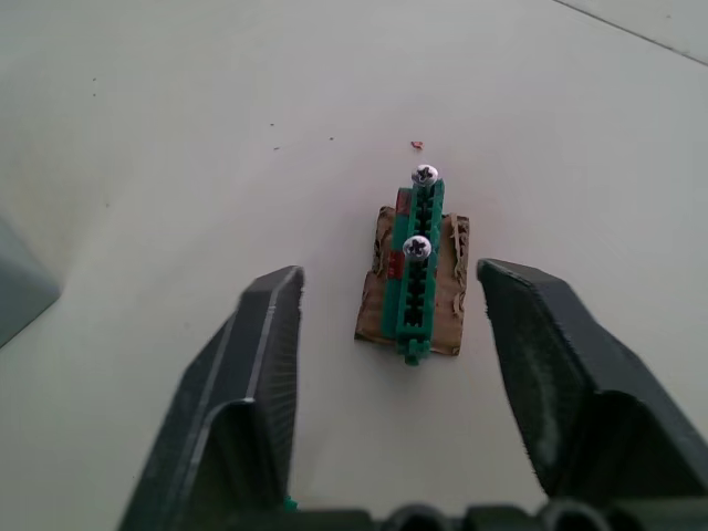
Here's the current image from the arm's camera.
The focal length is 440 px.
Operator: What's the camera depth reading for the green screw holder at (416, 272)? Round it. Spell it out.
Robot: Twelve centimetres.
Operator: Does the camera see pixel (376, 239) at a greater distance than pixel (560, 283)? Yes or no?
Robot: Yes.
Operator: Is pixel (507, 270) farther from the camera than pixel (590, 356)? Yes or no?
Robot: Yes.
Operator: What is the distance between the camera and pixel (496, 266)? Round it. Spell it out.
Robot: Ten centimetres.
